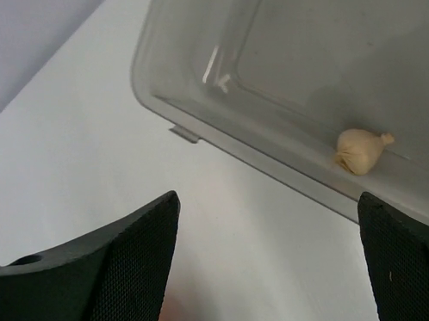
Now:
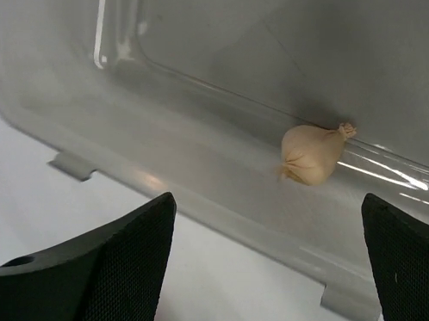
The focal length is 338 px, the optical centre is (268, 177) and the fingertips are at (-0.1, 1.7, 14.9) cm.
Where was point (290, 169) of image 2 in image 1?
[342, 158]
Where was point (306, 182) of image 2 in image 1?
[353, 170]
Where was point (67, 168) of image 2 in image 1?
[182, 134]
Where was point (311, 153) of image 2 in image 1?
[360, 144]
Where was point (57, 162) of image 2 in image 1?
[175, 129]
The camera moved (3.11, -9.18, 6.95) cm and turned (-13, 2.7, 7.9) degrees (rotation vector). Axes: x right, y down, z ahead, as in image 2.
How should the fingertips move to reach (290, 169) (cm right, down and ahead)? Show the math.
Same point in image 1: (342, 158)
Lens distortion: small
Corrected for the turn = (342, 158) rotated by (13, -2.7, -7.9) degrees = (319, 70)
Parallax in y = 70 - 169 = -99 px
Pixels from centre = 70 - 177 = -107 px
Depth = (focal length × move down - pixels from centre × move ahead) / parallax = (338 × (-9.18) - (-107) × 6.95) / (-99) = (-3102.84 - (-743.65)) / (-99) = -2359.19 / (-99) = 23.8 cm
Right of the camera = (x - centre x) × depth / focal length = (290 - 268) × 23.8 / 338 = 1.5 cm
Down from the camera = (y - centre y) × depth / focal length = (169 - 177) × 23.8 / 338 = -0.6 cm
From the fingertips = (right, down, depth) - fingertips = (1.5, -0.6, 23.8) - (-0.1, 1.7, 14.9) = (1.6, -2.3, 8.9) cm
Would closing now pinch that exact spot? no
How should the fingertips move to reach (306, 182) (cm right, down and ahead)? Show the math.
Same point in image 1: (353, 170)
Lens distortion: small
Corrected for the turn = (353, 170) rotated by (13, -2.7, -7.9) degrees = (332, 81)
Parallax in y = 81 - 182 = -101 px
Pixels from centre = 81 - 177 = -96 px
Depth = (focal length × move down - pixels from centre × move ahead) / parallax = (338 × (-9.18) - (-96) × 6.95) / (-101) = (-3102.84 - (-667.2)) / (-101) = -2435.64 / (-101) = 24.1 cm
Right of the camera = (x - centre x) × depth / focal length = (306 - 268) × 24.1 / 338 = 2.7 cm
Down from the camera = (y - centre y) × depth / focal length = (182 - 177) × 24.1 / 338 = 0.4 cm
From the fingertips = (right, down, depth) - fingertips = (2.7, 0.4, 24.1) - (-0.1, 1.7, 14.9) = (2.8, -1.3, 9.2) cm
Would closing now pinch that exact spot? no
